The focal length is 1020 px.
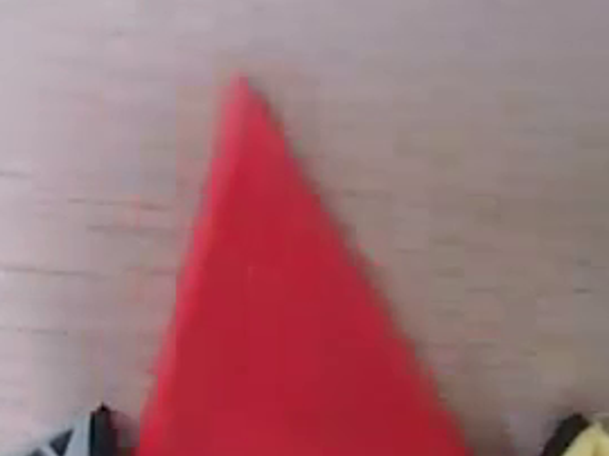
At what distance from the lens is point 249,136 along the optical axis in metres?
0.104

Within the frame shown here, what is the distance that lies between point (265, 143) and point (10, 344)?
37 millimetres

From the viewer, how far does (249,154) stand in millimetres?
105

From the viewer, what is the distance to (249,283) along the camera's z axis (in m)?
0.112

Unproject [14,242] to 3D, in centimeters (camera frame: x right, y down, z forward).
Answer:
(-3.1, 0.1, 10.7)

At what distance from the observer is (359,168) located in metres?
0.107

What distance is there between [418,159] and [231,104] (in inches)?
0.78

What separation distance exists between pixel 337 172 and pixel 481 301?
0.022m

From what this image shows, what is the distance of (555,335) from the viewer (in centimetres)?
11.7

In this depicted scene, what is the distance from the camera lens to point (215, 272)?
11.1cm

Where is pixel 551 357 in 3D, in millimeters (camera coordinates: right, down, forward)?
(27, 14, 119)

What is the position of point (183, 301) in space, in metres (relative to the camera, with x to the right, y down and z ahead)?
(-0.013, 0.008, 0.112)

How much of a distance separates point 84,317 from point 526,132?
5.0 centimetres

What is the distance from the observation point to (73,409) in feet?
0.388

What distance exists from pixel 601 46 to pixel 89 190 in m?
0.051

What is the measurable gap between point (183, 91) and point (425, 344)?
4.0cm

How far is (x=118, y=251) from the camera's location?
0.357ft

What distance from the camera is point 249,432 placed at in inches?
4.73
